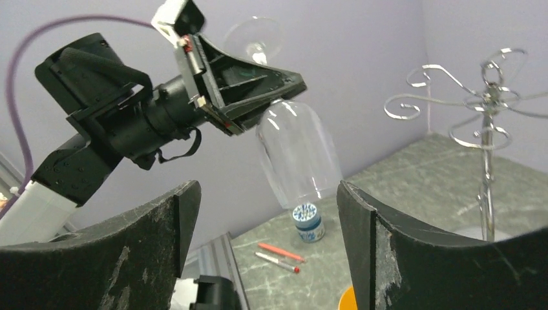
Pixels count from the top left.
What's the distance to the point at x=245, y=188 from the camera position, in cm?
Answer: 75.3 centimeters.
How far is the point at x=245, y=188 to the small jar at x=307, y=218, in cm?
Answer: 20.1 centimeters.
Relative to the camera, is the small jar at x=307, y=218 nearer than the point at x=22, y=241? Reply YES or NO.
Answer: NO.
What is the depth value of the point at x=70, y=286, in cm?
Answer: 5.7 centimeters.
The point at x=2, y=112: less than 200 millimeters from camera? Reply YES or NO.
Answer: NO.
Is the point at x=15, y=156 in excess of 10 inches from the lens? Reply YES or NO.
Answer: YES.
